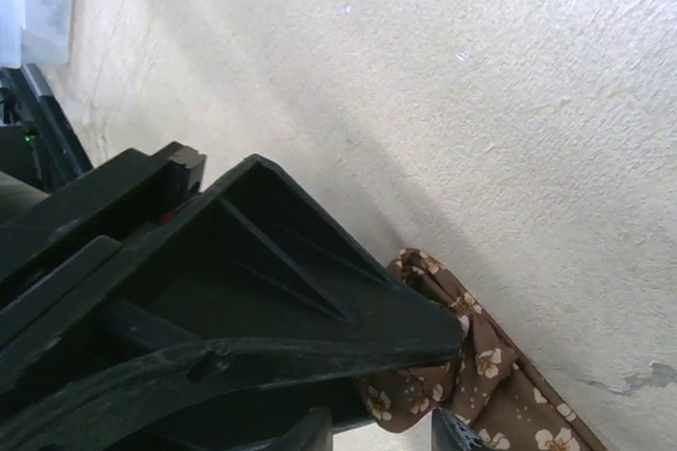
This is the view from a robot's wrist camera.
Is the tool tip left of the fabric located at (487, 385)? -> yep
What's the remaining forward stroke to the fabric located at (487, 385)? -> approximately 14 millimetres
